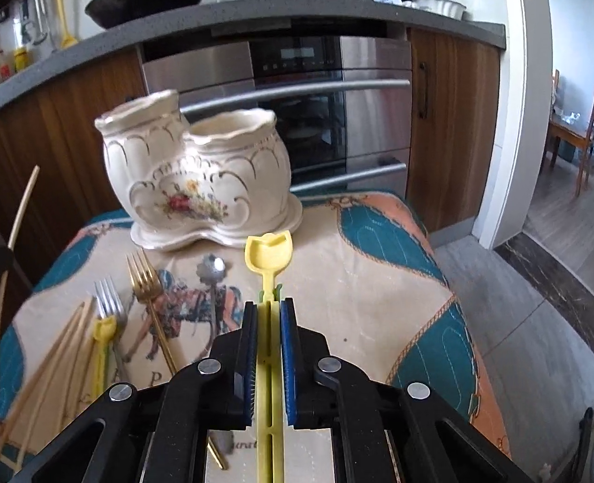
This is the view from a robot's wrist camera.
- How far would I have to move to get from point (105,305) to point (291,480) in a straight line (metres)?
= 0.218
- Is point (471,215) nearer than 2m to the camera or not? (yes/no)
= yes
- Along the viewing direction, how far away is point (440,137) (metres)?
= 0.722
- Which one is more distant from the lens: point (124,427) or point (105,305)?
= point (105,305)
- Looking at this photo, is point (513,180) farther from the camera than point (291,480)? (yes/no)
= yes
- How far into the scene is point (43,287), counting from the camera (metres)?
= 0.238
